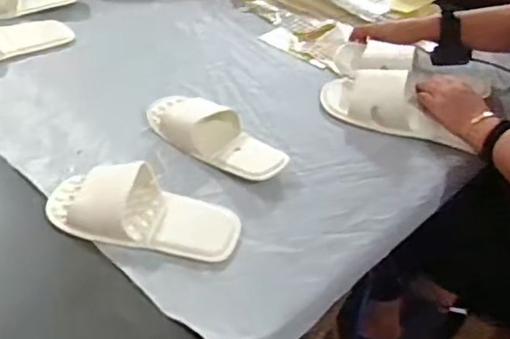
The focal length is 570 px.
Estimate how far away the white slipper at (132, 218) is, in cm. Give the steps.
Edges: (50, 193), (241, 229)
True span across the view ≈ 23.2 cm
Apparent span = √((241 − 50)² + (229 − 193)²) = 194 px
Depth = focal length × true span ÷ apparent span = 570 × 23.2 ÷ 194 = 68.2 cm
